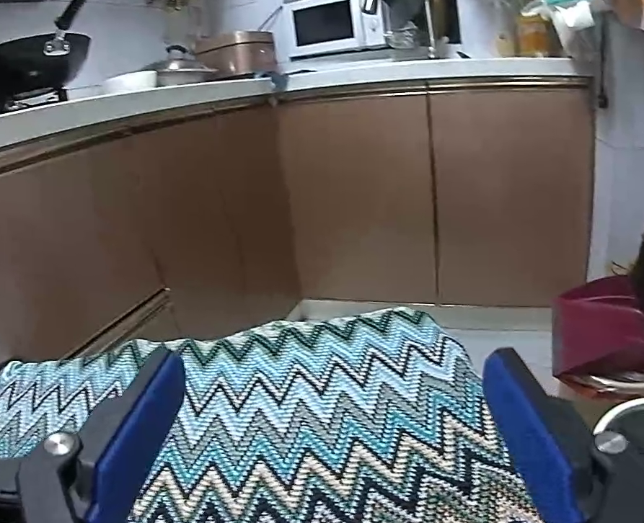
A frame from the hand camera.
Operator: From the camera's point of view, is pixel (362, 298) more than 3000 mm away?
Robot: Nope.
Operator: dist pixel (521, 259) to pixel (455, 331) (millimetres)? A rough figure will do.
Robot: 310
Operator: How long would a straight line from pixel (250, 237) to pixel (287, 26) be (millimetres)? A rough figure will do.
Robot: 1036
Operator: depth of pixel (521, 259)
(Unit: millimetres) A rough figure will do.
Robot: 1184
